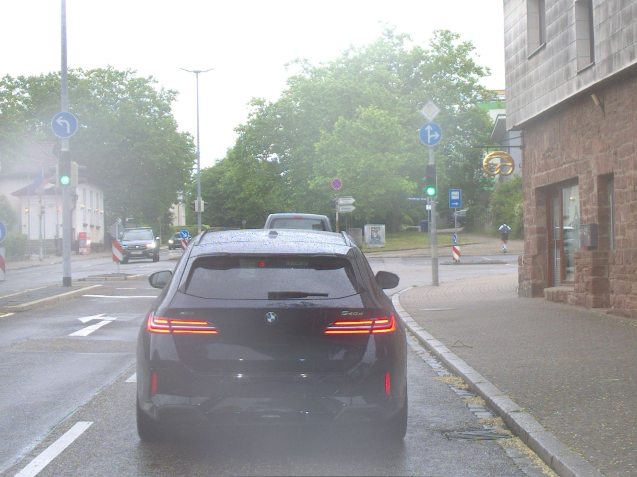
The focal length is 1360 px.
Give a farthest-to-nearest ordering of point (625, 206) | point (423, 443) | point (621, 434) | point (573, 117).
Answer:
point (573, 117) → point (625, 206) → point (621, 434) → point (423, 443)

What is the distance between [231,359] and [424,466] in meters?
1.40

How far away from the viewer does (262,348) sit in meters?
8.59

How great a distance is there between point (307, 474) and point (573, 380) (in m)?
4.72

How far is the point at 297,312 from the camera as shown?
28.4ft

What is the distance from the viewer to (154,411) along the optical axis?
8612 mm

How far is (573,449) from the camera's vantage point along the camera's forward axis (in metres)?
9.05

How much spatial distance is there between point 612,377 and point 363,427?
482cm

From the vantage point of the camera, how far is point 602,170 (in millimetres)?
21312

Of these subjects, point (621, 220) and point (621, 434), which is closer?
point (621, 434)

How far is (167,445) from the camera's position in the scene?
338 inches

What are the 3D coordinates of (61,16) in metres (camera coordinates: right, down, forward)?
(-5.84, -5.02, 30.97)

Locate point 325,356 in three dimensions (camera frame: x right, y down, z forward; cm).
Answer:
(5, 74, 861)

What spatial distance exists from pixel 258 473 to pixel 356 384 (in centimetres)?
82

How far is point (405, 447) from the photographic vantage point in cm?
859

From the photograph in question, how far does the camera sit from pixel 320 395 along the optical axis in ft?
28.2

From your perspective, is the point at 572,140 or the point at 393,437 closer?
the point at 393,437

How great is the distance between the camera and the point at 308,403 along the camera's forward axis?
8.63 metres

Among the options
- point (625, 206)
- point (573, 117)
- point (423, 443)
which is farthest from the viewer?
point (573, 117)

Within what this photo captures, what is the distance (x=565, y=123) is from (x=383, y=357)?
1574 centimetres

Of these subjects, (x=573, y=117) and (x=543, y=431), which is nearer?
(x=543, y=431)

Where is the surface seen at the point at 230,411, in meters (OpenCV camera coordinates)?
(-0.55, 1.08, 8.57)

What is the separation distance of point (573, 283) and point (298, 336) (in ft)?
54.2
